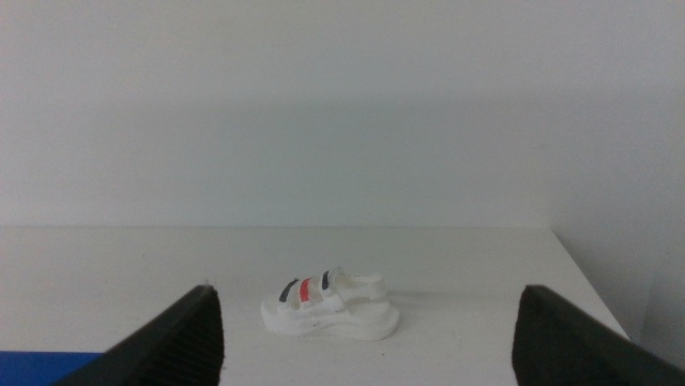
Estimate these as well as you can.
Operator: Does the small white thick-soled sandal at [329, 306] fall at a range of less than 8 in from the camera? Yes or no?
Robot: No.
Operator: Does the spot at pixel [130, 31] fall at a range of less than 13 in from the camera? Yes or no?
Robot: No.
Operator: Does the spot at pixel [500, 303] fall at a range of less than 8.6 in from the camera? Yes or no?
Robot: No.
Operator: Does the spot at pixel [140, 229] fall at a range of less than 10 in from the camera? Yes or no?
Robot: No.
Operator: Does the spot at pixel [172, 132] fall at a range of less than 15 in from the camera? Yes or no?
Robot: No.
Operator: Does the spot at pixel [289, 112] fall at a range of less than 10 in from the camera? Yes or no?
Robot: No.
